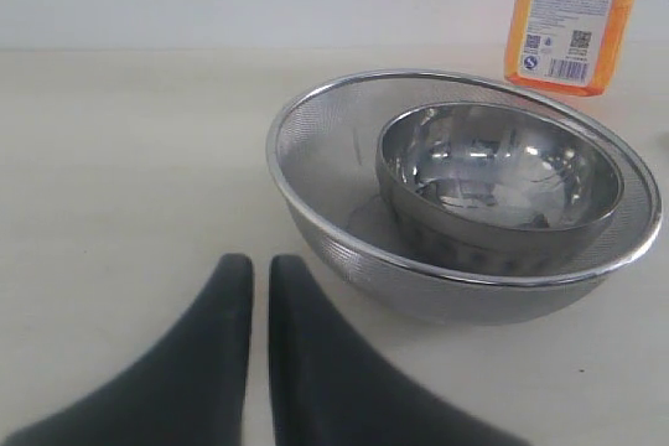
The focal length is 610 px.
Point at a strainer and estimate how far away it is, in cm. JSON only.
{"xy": [323, 135], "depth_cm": 43.2}
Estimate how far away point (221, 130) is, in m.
0.523
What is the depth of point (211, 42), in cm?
66.0
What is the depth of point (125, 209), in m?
0.431
